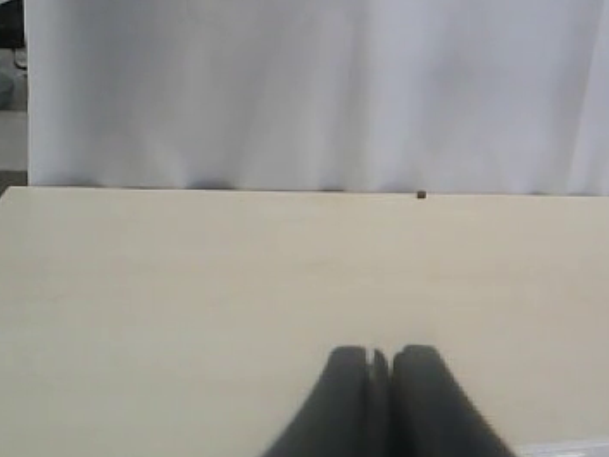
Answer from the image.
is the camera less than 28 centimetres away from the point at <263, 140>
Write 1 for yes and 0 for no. 0
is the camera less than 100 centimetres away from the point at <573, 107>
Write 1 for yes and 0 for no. 1
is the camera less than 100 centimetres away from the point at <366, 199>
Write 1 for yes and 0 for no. 1
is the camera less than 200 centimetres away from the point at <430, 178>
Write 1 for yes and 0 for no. 1
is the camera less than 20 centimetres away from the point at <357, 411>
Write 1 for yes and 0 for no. 1
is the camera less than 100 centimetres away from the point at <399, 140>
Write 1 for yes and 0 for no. 1
